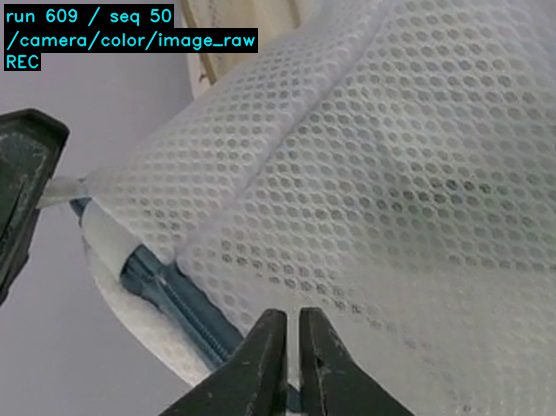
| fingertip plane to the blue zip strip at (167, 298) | 15 mm |
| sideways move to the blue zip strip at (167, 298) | 33 mm to the left |
